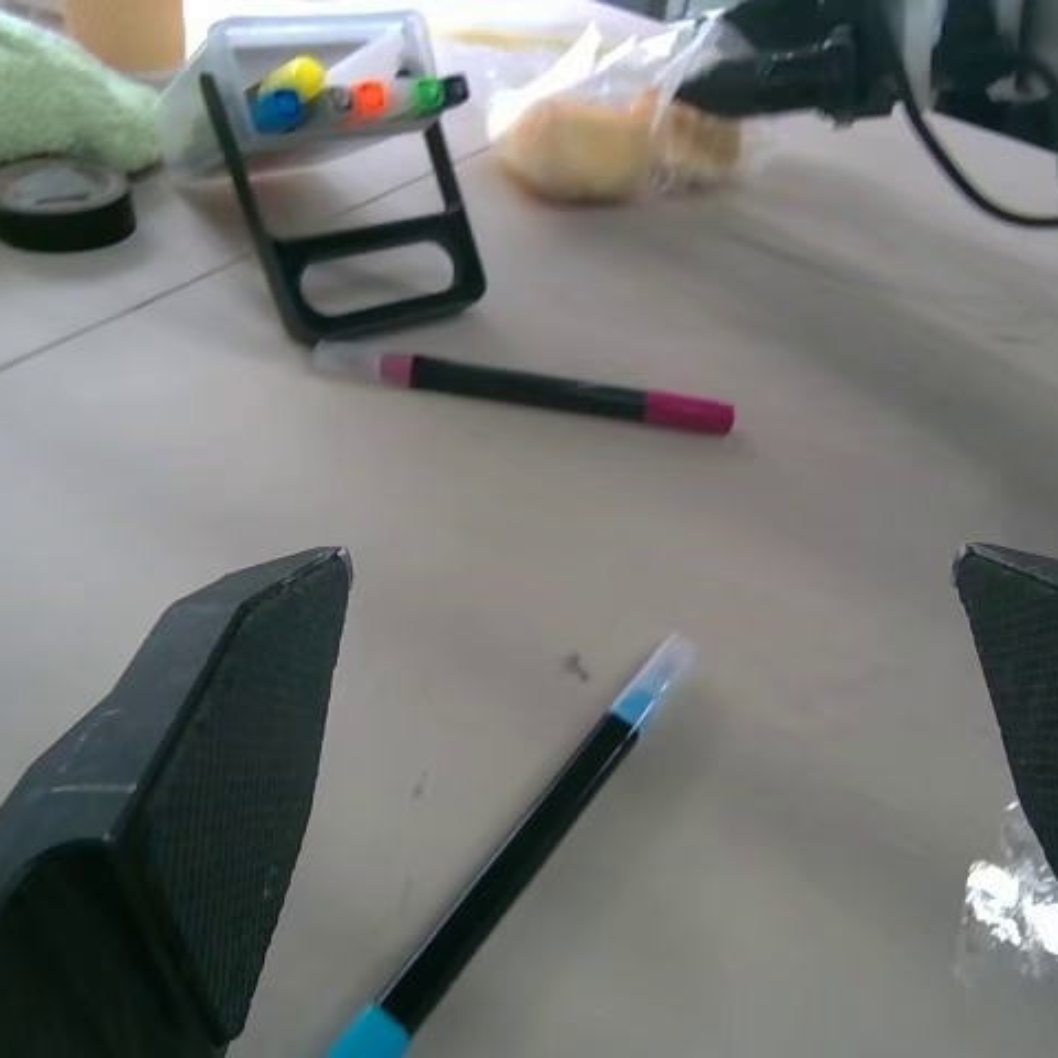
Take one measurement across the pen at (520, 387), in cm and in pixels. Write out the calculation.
True size ~ 14.2 cm
Endpoints: (321, 358), (733, 419)
Size in pixels = sqrt((733 - 321)**2 + (419 - 358)**2) = 416 px
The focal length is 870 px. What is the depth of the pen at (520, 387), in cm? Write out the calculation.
Distance = focal length * true size / size in pixels = 870 * 14.2 / 416 = 29.7 cm
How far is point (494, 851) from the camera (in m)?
0.183
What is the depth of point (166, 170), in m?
0.363
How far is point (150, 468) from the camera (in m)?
0.249
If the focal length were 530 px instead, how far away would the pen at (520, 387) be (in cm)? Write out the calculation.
Distance = focal length * true size / size in pixels = 530 * 14.2 / 416 = 18.1 cm
